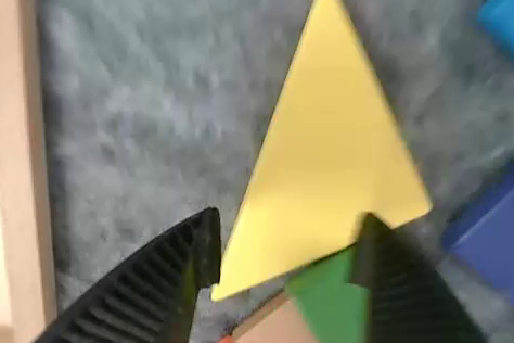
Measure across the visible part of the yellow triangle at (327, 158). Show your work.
True span ≈ 4.8 cm
Edges: (264, 136), (428, 194)
Span in pixels = √((428 − 264)² + (194 − 136)²) = 174 px
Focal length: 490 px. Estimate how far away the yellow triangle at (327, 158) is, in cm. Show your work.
Depth = focal length × true span / span in pixels = 490 × 4.8 / 174 = 13.5 cm
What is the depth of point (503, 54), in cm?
12.8
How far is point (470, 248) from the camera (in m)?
0.138
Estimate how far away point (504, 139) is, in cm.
13.5
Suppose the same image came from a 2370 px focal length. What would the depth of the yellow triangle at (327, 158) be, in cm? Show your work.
Depth = focal length × true span / span in pixels = 2370 × 4.8 / 174 = 65.4 cm
